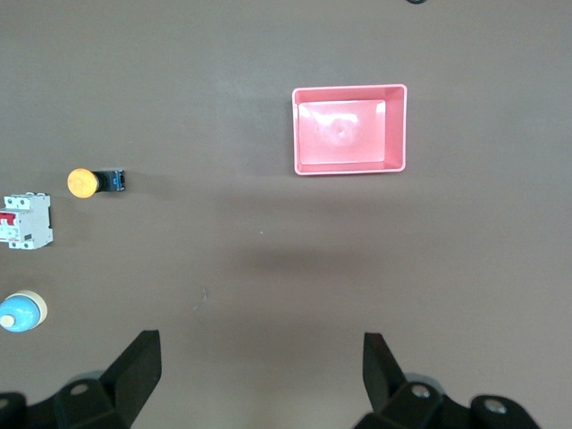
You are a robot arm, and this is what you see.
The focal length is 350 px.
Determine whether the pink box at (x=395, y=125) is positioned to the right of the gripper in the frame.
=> yes
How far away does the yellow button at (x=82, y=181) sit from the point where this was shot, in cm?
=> 44.9 centimeters
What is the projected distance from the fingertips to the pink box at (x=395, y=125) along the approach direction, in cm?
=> 32.3 centimeters
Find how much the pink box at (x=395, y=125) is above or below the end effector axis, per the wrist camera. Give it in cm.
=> up: 14.6 centimeters
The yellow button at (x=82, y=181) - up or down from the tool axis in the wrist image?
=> up
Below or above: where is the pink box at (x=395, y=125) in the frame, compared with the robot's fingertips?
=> above
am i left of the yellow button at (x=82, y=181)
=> no
